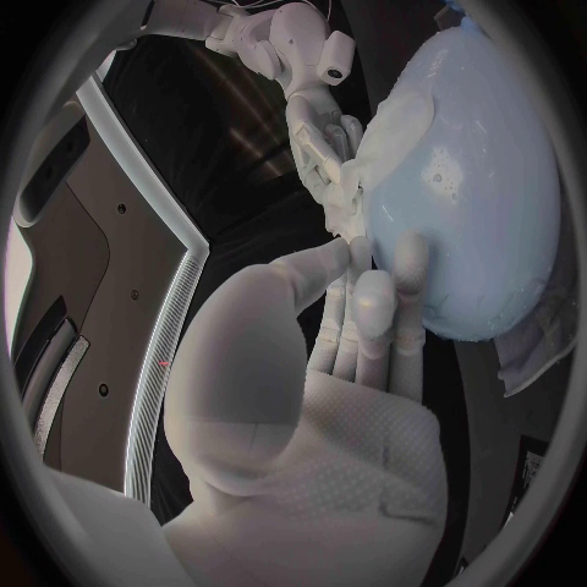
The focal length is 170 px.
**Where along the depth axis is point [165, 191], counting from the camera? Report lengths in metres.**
0.981 metres

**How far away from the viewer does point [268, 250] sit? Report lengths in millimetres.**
957 millimetres

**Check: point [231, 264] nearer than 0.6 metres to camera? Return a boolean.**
false

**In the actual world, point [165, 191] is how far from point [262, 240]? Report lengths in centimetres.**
89.8 centimetres

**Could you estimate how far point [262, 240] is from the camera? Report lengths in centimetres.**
103.8 centimetres

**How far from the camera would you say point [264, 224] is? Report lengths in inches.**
43.8 inches

